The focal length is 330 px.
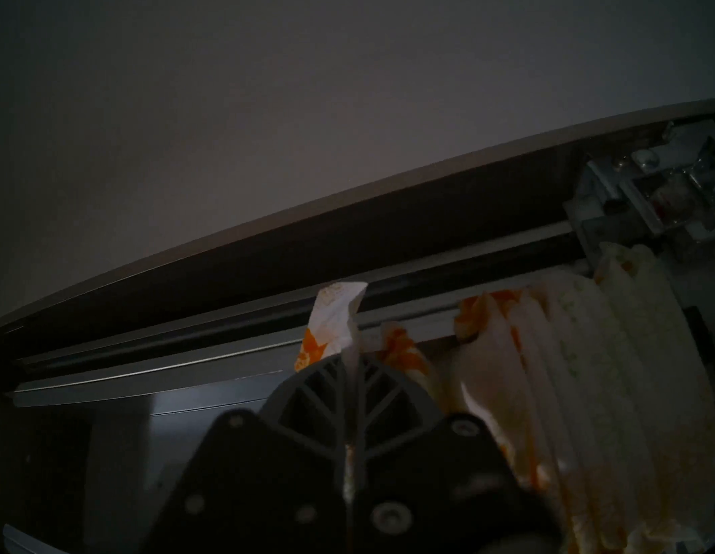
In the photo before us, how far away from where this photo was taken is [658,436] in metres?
0.08

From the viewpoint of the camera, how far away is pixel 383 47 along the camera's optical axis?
333mm

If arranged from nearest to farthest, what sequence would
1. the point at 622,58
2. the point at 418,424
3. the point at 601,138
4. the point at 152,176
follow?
the point at 418,424 → the point at 601,138 → the point at 622,58 → the point at 152,176

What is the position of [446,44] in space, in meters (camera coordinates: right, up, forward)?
(0.093, 0.239, 0.308)

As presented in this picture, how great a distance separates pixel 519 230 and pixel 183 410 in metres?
0.26

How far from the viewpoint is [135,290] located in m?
0.17

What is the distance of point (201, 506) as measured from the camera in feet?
0.17

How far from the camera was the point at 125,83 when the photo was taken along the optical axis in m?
0.32

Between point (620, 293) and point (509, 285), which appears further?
point (509, 285)

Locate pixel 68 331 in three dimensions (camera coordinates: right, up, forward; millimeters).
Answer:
(-199, -39, 196)

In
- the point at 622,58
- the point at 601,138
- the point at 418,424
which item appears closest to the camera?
the point at 418,424

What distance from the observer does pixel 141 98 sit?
1.087 feet

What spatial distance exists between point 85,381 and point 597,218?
0.974ft

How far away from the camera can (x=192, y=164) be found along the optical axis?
329 mm

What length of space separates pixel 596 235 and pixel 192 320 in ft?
0.68

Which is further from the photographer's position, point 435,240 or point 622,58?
point 622,58

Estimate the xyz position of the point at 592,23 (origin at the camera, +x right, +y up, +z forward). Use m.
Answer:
(0.246, 0.262, 0.269)

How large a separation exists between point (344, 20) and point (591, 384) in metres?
0.38

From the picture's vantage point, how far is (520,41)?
11.01 inches

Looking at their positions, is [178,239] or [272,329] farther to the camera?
[178,239]

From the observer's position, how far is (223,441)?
6.6cm

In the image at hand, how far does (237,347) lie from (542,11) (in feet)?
1.47

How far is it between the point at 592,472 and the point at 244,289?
167mm
